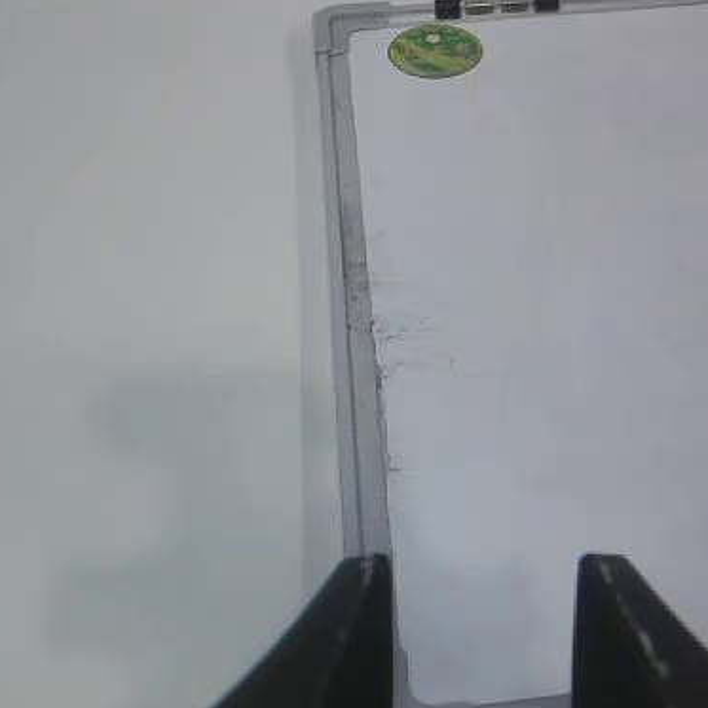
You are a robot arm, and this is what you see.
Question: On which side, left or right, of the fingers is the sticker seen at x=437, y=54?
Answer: Confirmed: left.

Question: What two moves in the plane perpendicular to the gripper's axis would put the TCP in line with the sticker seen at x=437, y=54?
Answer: Shift 2.1 cm left and 5.7 cm up.

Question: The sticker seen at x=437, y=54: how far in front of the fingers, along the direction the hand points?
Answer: 43.9 cm forward.

